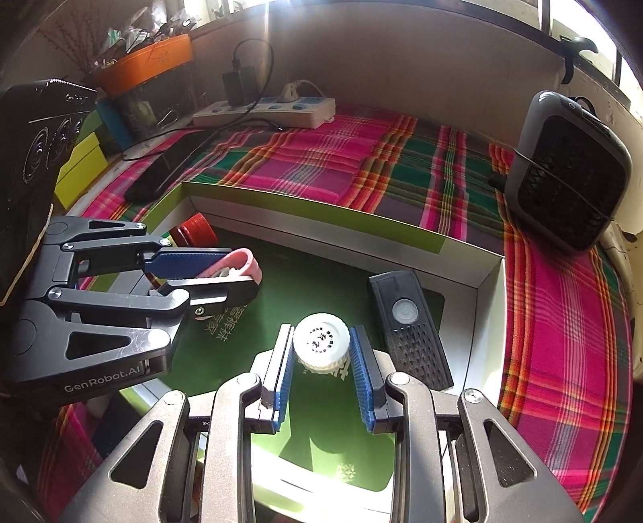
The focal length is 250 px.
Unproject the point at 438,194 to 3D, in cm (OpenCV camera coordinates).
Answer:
(10.5, -6.7, 19.5)

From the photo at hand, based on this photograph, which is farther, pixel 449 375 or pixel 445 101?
pixel 445 101

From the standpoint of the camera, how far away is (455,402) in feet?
0.214

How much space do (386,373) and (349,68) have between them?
1.327ft

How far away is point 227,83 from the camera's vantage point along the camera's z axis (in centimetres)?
28.8

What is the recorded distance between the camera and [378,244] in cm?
14.3

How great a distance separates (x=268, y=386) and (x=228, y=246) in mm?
121

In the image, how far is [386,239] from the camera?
0.451 ft

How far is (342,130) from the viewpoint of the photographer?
0.907 ft

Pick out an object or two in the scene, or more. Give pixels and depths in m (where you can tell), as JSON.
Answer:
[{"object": "orange tub", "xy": [149, 60]}, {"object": "white power strip", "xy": [265, 111], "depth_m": 0.291}, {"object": "small white round bottle", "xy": [321, 342], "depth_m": 0.109}, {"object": "red cap", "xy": [193, 230], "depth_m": 0.142}, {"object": "grey fan heater", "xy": [566, 173]}, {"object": "shallow green-lined box", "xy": [321, 209], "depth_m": 0.142}]

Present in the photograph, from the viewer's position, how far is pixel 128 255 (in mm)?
110

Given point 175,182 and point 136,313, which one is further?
point 175,182

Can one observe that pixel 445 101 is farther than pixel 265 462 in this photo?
Yes

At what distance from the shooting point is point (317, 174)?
0.219 m

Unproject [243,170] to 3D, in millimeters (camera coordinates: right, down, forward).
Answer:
(-79, -103, 234)

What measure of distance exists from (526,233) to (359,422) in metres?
0.208

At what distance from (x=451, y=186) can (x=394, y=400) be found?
0.205 m

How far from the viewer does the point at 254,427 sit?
0.065m
